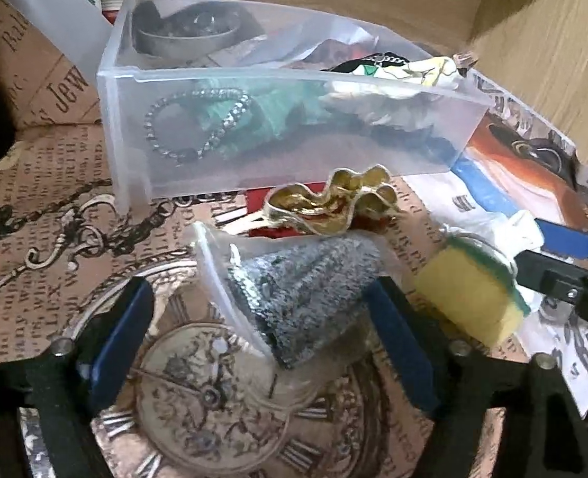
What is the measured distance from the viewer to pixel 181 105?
0.117m

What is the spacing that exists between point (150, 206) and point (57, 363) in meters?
0.120

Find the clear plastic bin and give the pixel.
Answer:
(287, 129)

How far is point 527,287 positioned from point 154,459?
7.17 inches

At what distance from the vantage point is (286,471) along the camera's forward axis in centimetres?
9.7

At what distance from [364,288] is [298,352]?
0.033 metres

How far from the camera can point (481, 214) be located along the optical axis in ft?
0.737

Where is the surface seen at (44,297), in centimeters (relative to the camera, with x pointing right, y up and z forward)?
(-11.2, -3.1, 11.5)

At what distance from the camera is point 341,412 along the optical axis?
117mm

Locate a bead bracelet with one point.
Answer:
(192, 124)

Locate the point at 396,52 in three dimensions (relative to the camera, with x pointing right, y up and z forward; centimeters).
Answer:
(10.7, 18.1, 27.5)

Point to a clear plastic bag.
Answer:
(304, 298)

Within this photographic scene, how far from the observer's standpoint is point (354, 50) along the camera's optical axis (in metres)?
0.310

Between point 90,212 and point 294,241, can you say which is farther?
point 90,212

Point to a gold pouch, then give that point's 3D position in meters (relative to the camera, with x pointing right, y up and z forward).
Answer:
(329,202), at (0.014, 0.014, 0.128)

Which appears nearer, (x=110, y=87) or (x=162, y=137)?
(x=110, y=87)

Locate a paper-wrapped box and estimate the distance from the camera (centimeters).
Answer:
[39, 75], 14.8 centimeters

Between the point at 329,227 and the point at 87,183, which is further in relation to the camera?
the point at 87,183

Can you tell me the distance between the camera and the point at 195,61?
0.858 feet

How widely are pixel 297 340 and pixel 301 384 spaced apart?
0.101ft

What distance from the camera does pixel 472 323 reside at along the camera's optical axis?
135 millimetres

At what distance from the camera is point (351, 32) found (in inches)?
11.08
